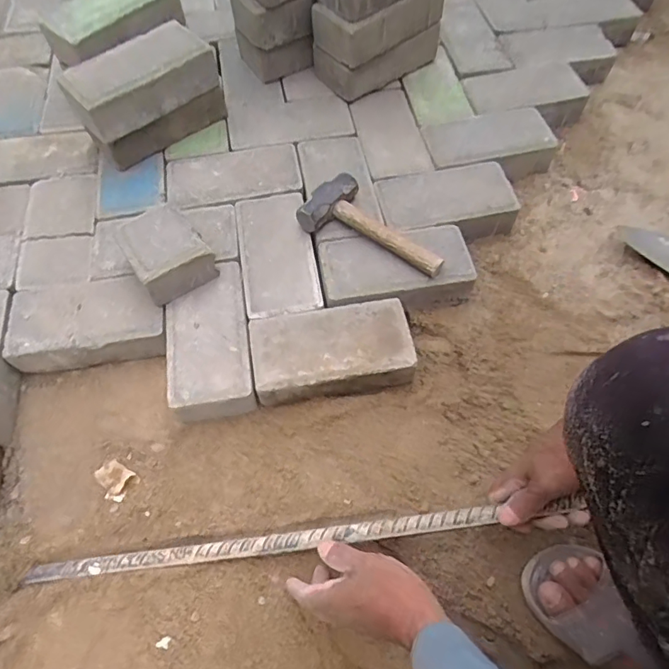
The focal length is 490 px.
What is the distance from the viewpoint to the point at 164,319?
0.646 m

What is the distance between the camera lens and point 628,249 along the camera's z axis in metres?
0.760

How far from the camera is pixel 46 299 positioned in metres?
0.668

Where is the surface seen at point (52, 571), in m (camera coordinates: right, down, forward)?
(-0.320, 0.269, 0.555)

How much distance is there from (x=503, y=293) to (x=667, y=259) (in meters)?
0.259

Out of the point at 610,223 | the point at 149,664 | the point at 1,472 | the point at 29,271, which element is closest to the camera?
the point at 149,664

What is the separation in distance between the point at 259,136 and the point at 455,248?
1.257 ft

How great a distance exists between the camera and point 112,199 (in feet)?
2.453

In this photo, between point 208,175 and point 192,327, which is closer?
point 192,327

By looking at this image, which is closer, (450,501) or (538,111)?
(450,501)

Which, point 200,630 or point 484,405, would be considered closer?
point 200,630

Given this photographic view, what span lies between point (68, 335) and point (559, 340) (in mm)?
662

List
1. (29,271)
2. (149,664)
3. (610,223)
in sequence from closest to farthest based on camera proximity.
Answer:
(149,664), (29,271), (610,223)

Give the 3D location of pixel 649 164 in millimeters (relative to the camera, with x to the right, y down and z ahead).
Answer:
(578, -312, 895)

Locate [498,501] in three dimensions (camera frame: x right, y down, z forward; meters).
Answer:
(0.171, 0.174, 0.510)

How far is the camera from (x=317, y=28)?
802 mm

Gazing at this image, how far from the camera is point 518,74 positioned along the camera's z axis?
90.1cm

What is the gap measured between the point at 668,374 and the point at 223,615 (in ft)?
1.616

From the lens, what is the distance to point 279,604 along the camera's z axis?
531mm

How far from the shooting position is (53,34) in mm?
751

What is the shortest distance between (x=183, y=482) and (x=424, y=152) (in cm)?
61.4

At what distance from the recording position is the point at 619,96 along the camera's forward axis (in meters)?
0.994

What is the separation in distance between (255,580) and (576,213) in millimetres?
739
